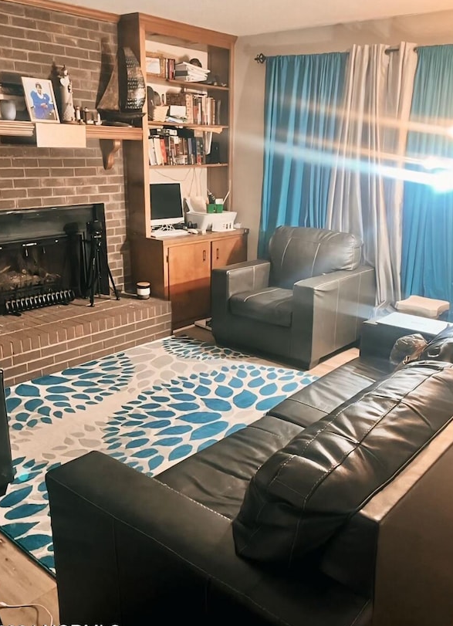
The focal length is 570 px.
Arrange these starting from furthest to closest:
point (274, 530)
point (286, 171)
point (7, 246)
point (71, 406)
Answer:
point (286, 171) > point (7, 246) > point (71, 406) > point (274, 530)

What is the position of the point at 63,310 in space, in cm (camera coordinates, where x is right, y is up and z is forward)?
(-119, 2, 416)

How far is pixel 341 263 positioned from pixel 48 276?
7.16 ft

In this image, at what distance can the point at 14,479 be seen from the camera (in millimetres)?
2531

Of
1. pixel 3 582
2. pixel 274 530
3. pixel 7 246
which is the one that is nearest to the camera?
pixel 274 530

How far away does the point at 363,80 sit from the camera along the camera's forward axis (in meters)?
4.24

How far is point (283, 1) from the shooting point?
12.2 ft

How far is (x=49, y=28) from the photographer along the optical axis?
3932mm

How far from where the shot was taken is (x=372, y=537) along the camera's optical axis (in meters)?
1.08

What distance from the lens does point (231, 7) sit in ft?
12.8

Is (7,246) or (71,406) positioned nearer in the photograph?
(71,406)

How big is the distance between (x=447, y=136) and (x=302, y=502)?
350 cm

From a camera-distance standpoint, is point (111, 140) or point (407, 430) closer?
point (407, 430)

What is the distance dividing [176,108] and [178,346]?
6.42 ft

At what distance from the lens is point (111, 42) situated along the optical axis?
4307 mm

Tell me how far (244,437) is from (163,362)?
188 centimetres

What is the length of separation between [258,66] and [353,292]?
7.26 feet

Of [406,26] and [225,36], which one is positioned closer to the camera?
[406,26]

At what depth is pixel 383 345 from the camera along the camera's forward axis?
3147 mm

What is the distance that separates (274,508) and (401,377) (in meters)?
0.65

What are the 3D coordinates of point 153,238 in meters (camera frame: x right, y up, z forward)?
(-0.58, 0.58, 4.52)

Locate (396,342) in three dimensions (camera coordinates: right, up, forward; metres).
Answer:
(0.83, -0.14, 2.79)

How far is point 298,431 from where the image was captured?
2.20 metres
